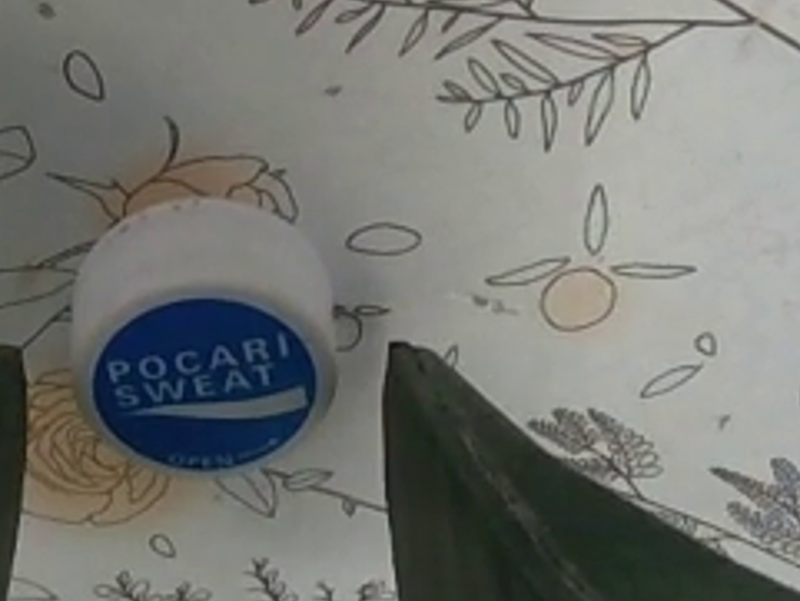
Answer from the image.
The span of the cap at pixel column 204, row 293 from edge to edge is 3 centimeters.
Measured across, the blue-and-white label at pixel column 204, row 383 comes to 2 centimeters.
